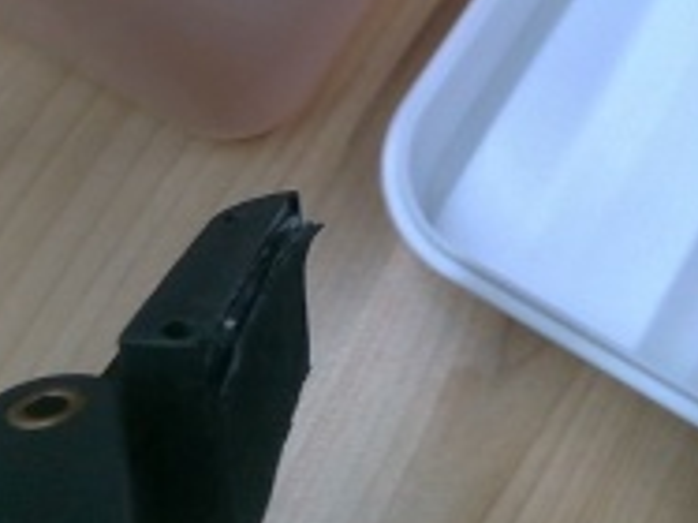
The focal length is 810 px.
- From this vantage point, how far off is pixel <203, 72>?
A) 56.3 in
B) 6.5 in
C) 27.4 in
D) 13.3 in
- B
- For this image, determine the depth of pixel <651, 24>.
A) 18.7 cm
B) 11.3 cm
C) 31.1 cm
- A
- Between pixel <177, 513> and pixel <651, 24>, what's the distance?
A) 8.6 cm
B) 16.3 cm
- B
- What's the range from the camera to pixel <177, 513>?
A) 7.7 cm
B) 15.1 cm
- A
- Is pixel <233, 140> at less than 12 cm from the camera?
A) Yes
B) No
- B
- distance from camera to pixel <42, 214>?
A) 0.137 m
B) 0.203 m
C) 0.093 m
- B
